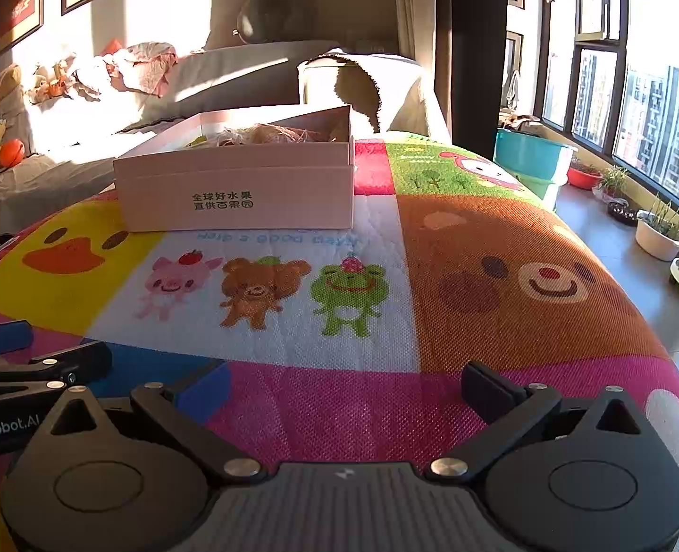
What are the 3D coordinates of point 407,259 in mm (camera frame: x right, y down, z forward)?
(44, -11, 226)

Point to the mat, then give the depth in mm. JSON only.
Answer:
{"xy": [506, 268], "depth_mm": 211}

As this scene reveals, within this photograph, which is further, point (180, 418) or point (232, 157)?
point (232, 157)

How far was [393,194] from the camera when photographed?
1.029 ft

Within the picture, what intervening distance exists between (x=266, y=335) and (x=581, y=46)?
362.4 centimetres

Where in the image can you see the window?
(671, 99)

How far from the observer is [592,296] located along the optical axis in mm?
185

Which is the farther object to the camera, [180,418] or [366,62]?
[366,62]

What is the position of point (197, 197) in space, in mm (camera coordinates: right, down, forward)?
(-109, -61, 250)

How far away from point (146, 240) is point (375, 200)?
20.1cm

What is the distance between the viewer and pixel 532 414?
0.227ft

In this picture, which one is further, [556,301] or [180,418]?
[556,301]

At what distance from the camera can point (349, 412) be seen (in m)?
0.137

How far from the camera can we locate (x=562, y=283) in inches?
7.68

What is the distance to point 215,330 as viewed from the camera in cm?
17.7

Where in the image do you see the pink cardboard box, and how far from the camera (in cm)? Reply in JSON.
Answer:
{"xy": [242, 198], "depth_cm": 25.0}

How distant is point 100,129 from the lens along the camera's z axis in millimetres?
1229

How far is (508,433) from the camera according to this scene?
6.3cm

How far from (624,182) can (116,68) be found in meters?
2.965

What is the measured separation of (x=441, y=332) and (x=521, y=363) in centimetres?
4.4
